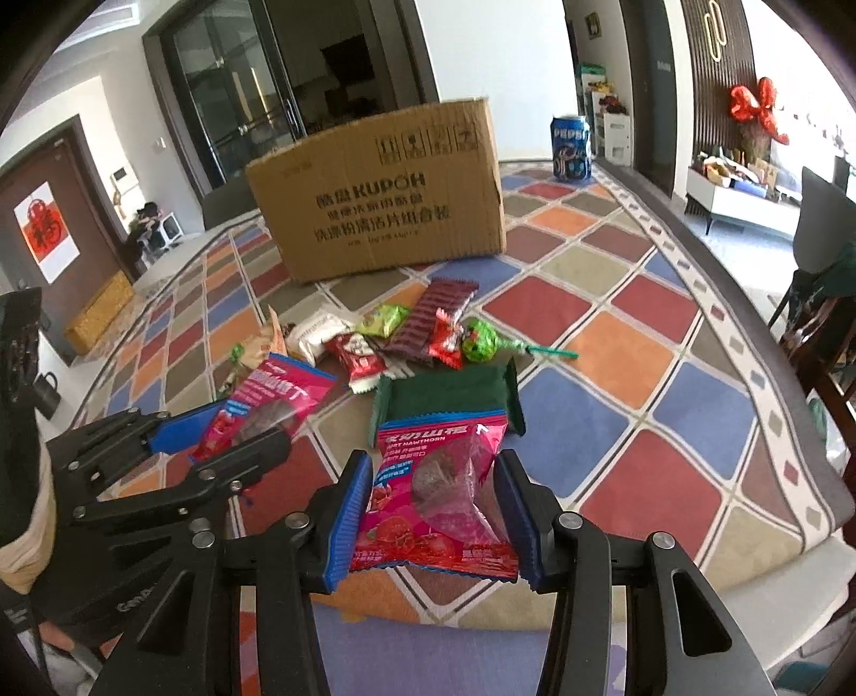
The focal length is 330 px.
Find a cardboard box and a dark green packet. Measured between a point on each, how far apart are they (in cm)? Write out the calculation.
Cardboard box: pixel (402, 187), depth ≈ 24.9 cm
Dark green packet: pixel (476, 387), depth ≈ 19.3 cm
Offset across the image ≈ 17.2 cm
Depth offset = 24.9 - 19.3 = 5.6 cm
Distance = sqrt(offset across the image^2 + depth offset^2) = sqrt(17.2^2 + 5.6^2) = 18.1 cm
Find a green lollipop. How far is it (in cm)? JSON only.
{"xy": [482, 341], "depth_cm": 20.3}
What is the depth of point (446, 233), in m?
0.282
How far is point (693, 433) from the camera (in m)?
0.145
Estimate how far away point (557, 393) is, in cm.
18.9
